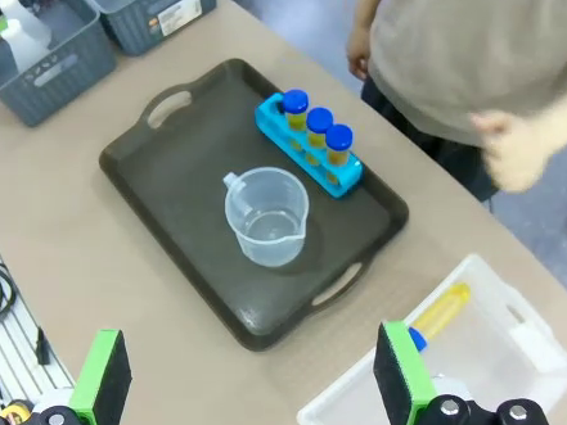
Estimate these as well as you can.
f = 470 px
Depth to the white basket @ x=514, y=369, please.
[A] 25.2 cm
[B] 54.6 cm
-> [B]
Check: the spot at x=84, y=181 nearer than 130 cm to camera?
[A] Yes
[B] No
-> [A]
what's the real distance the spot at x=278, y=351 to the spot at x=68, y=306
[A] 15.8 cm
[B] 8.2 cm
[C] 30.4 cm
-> [C]
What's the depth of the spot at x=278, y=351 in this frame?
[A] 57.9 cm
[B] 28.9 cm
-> [A]
